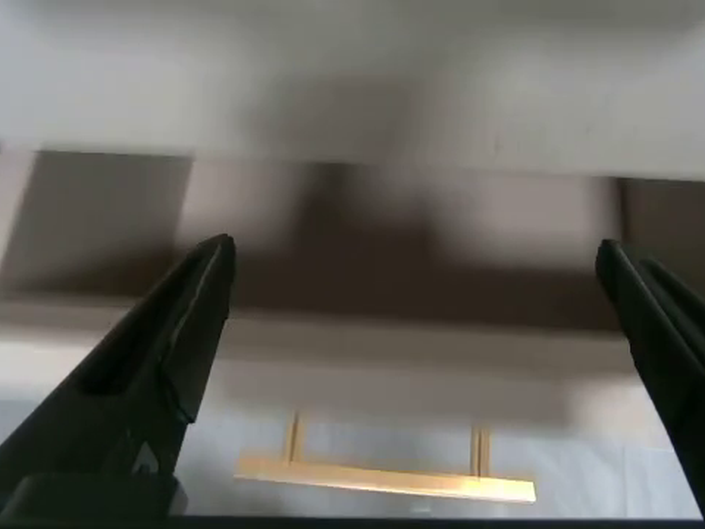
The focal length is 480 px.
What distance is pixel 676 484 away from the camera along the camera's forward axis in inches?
23.12

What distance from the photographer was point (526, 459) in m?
0.618

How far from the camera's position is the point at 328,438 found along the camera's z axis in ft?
2.172

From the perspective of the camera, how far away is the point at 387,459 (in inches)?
25.37

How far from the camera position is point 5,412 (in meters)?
0.730
